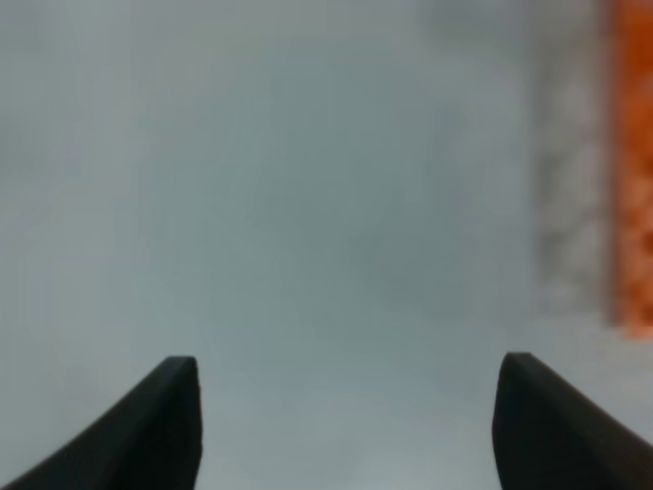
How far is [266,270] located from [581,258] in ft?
0.505

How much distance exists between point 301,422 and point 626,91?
21.9 centimetres

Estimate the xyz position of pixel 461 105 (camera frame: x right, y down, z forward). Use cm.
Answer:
(5.9, -6.6, 28.5)

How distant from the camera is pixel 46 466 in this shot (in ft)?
0.283

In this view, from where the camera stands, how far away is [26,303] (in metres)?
0.281

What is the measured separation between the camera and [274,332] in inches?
11.70

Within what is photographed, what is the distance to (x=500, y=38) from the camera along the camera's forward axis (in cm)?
28.1

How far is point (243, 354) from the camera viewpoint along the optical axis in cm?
29.8

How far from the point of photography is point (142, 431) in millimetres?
104

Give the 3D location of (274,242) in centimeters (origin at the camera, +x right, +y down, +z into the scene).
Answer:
(-2.7, -0.3, 28.8)

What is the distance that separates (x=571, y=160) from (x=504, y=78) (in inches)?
2.03

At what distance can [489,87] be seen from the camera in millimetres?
284

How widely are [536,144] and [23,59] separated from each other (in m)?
0.228

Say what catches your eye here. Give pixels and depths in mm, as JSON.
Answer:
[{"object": "rack", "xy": [633, 164], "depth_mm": 292}]

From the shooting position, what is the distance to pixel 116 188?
275 millimetres
